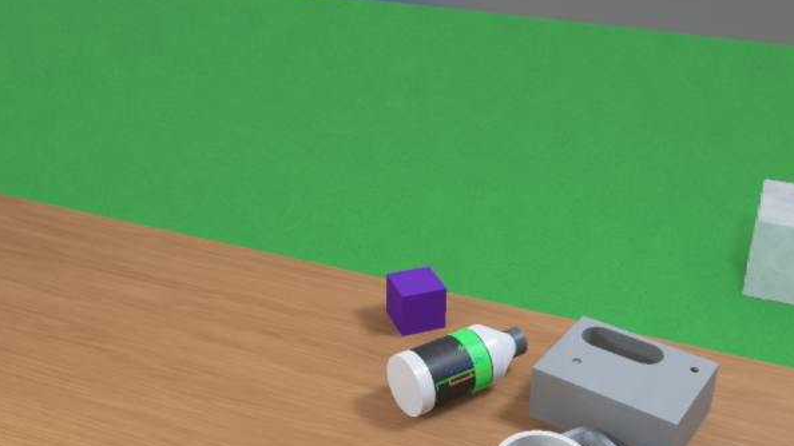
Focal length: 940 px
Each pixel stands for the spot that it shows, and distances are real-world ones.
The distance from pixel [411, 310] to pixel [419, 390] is 0.156 m.
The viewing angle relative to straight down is 62°.
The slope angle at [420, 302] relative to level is 90°.
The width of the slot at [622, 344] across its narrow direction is 0.037 m.
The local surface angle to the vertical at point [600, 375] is 90°.
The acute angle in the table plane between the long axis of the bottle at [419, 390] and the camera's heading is 57°.
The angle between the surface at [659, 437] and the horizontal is 90°.
